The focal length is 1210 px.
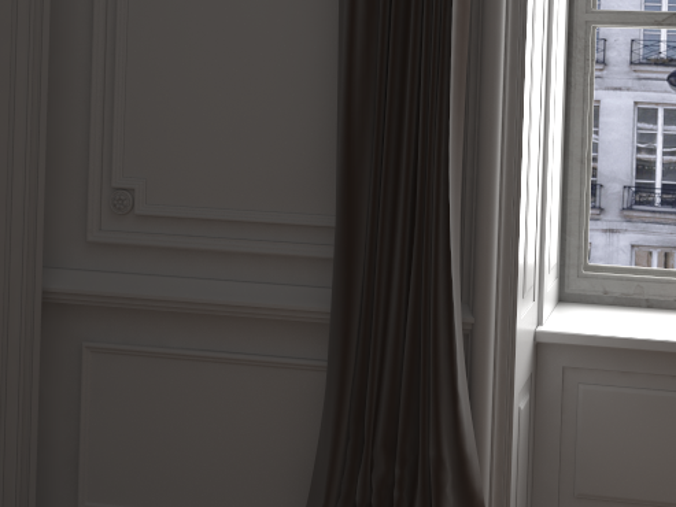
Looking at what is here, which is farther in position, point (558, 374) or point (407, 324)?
point (558, 374)

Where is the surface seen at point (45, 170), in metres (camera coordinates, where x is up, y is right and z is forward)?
(0.21, -0.70, 3.03)

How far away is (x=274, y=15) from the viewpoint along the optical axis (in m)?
2.80

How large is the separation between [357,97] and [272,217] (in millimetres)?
383

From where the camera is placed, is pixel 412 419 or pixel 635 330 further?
pixel 635 330

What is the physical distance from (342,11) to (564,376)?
109cm

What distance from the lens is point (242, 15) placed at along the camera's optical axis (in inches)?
111

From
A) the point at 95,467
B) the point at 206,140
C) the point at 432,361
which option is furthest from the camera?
the point at 95,467

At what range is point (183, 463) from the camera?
9.91 feet

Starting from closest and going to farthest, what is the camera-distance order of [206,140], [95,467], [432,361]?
1. [432,361]
2. [206,140]
3. [95,467]

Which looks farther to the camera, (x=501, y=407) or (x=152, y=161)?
(x=152, y=161)

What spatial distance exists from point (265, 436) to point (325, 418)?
216 mm

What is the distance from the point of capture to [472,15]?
2649 millimetres

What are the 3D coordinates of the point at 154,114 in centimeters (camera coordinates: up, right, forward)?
(33, -44, 293)

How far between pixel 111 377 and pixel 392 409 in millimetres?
731

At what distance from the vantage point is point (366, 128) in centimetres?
267

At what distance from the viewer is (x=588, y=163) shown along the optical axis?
3429mm

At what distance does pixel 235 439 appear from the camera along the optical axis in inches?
117

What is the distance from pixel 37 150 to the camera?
114 inches

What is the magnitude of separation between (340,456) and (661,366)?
2.74 ft

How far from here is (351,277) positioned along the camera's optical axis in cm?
270

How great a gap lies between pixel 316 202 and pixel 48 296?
2.26 feet

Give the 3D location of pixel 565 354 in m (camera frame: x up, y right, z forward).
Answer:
(-0.25, 0.57, 3.07)
